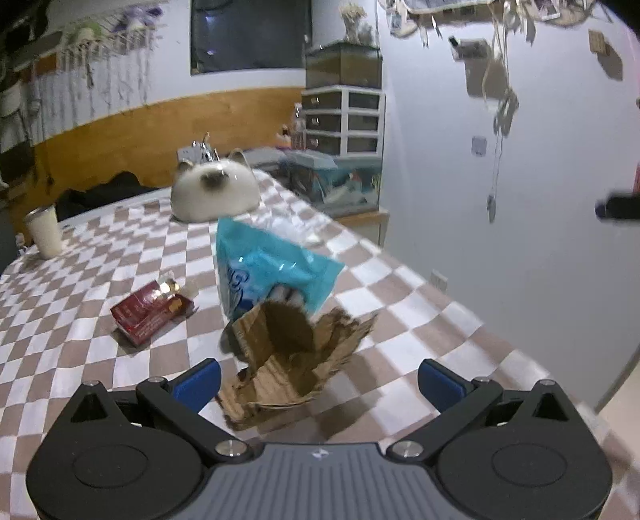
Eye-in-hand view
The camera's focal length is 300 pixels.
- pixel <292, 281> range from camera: 243 millimeters
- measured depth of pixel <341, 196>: 1172 millimeters
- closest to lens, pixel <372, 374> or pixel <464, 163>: Pixel <372, 374>
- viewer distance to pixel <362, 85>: 958 millimeters
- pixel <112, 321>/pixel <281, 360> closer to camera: Pixel <281, 360>
